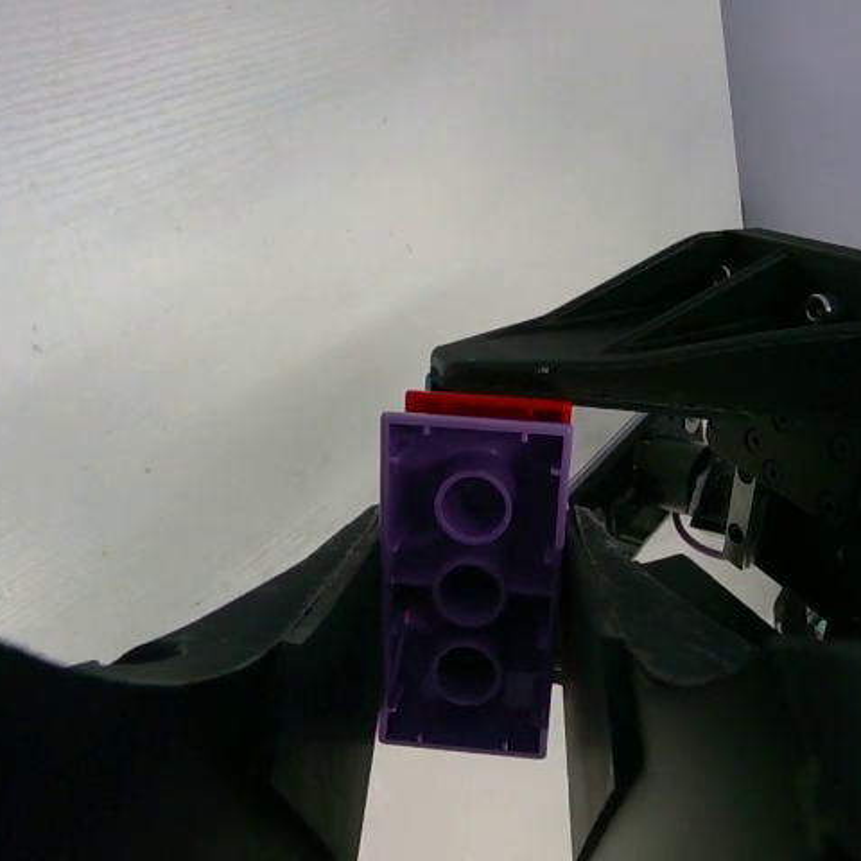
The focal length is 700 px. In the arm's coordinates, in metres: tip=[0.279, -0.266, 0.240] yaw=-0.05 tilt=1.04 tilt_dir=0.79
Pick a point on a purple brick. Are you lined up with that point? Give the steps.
Purple brick: at (474, 488)
Where the gripper would land if it went straight down: (95, 416)
Gap right in the picture ≈ -0.012 m, after correcting for the viewing angle (in raw pixels, the point is right of the landing spot)
Gap up in the picture ≈ 0.011 m, after correcting for the viewing angle (in raw pixels, the point is below the landing spot)
Picture right, in the arm's axes = (cos(yaw), sin(yaw)) = (cos(-0.05), sin(-0.05)) = (0.999, -0.050)
Picture up, in the arm's axes = (-sin(yaw), cos(yaw)) = (0.050, 0.999)
Move = gap right × picture right + gap up × picture up = -0.012 × (0.999, -0.050) + 0.011 × (0.050, 0.999) = (-0.011, 0.012) m
New position = tip + move = (0.279, -0.266) + (-0.011, 0.012) = (0.268, -0.254) m
Distance to move = √((-0.011)² + 0.012²) = 0.016 m
Lined up (within 0.02 m)? 0.016 < 0.02, so yes
